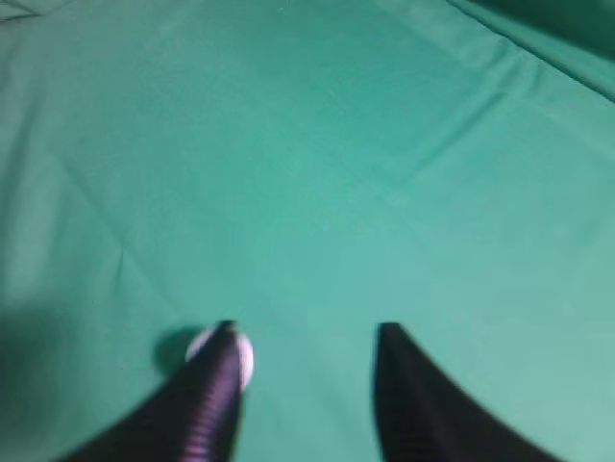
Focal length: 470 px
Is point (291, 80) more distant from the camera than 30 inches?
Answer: no
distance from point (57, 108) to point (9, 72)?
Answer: roughly 2.8 inches
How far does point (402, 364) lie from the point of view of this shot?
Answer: roughly 3.7 inches
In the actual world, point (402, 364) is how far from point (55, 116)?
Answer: roughly 16.9 inches
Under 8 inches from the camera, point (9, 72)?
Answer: no
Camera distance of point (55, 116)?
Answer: roughly 16.8 inches
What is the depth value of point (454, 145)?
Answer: roughly 15.5 inches
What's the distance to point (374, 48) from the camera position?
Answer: roughly 17.6 inches
